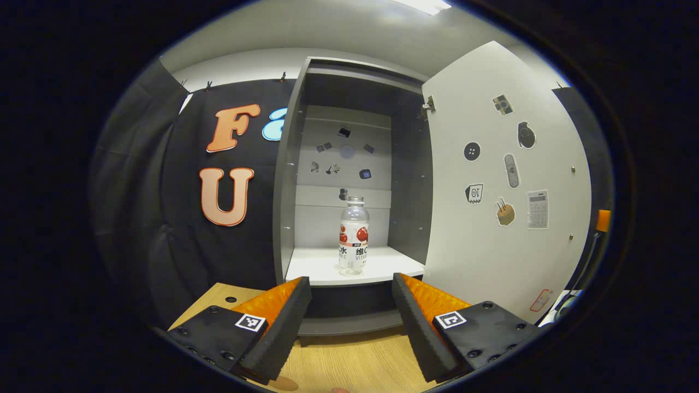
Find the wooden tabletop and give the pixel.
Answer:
[349,360]

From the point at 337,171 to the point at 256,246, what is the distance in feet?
1.740

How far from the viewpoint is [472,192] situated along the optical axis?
0.885ft

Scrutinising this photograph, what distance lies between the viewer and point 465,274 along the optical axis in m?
0.251

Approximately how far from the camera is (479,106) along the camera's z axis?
0.722 ft

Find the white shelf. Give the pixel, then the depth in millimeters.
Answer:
(321, 267), 395 millimeters

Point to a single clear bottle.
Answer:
[353,236]

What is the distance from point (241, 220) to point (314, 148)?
488 millimetres

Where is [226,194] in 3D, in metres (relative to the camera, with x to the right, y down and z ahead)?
(-0.568, -0.018, 0.657)

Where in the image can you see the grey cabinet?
[289,180]

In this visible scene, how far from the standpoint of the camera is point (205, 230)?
2.088 ft

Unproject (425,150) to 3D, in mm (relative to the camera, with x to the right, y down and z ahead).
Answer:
(218, -155, 444)

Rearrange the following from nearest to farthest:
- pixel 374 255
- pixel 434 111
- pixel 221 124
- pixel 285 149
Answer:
pixel 285 149 → pixel 434 111 → pixel 374 255 → pixel 221 124

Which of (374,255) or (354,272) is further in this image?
(374,255)

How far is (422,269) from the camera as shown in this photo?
37.8 cm

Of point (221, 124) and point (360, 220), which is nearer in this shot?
point (360, 220)

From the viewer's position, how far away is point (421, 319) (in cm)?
7.1

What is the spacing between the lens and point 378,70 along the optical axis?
1.242ft

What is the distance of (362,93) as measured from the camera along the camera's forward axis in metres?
0.477

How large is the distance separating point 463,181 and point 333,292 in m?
0.592

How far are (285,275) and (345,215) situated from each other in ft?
0.654
